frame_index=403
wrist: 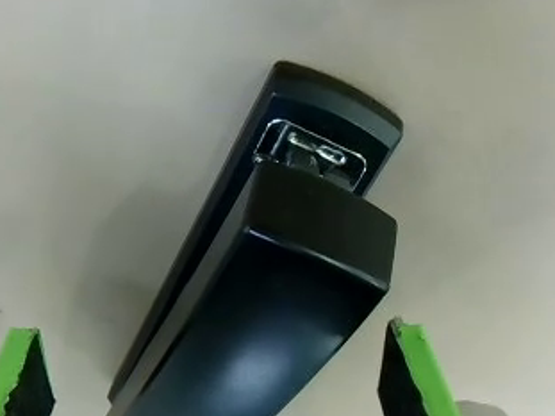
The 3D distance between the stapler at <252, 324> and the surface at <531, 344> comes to 10.9 centimetres.
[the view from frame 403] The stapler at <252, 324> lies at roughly 11.1 centimetres from the camera.
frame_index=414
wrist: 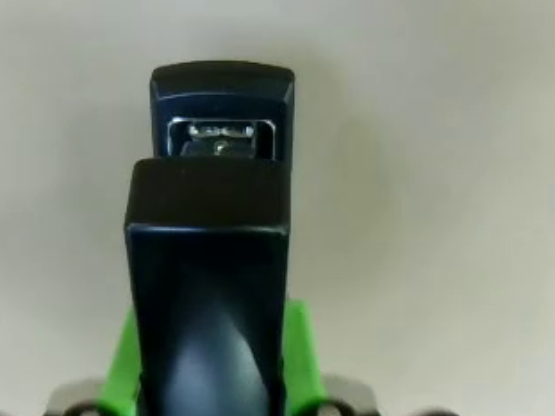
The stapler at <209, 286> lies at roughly 10.6 centimetres from the camera.
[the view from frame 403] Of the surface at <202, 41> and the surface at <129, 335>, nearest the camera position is the surface at <202, 41>.
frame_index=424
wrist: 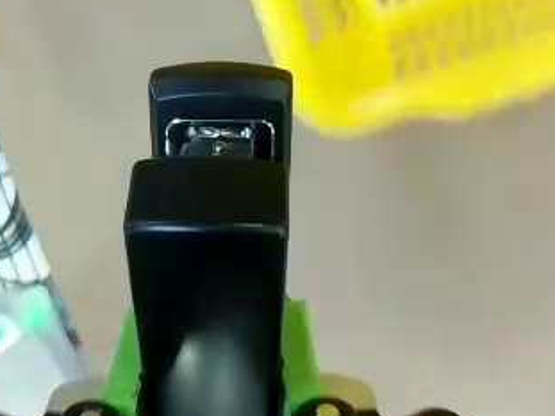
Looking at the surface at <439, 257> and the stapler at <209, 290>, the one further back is the surface at <439, 257>.
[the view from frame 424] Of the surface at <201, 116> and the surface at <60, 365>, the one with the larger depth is the surface at <60, 365>.
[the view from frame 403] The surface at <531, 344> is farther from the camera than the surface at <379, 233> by 7.1 centimetres.
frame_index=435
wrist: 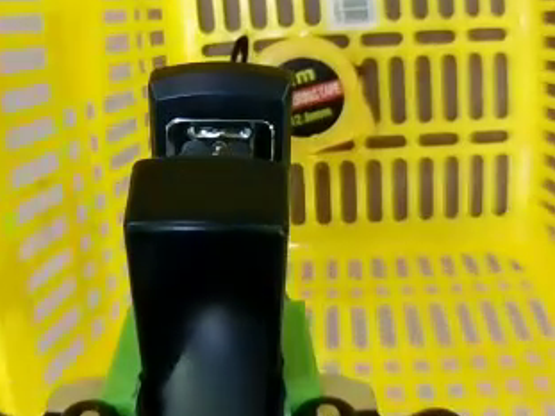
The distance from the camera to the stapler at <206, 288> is 11.0 centimetres.
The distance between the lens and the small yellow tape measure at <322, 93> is 31.1 centimetres.
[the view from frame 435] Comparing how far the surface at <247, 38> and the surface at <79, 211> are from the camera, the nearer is the surface at <79, 211>.
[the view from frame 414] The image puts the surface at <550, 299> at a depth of 22.2 centimetres.
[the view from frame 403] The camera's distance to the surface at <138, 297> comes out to 18.0 centimetres.
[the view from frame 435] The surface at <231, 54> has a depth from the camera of 32.5 centimetres.
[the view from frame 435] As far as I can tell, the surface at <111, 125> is 25.7 centimetres from the camera.
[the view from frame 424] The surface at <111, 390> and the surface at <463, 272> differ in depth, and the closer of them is the surface at <111, 390>.
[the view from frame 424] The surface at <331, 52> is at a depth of 32.9 centimetres.
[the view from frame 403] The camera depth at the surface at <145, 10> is 13.9 centimetres.
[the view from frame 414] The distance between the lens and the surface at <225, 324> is 11.1 centimetres.
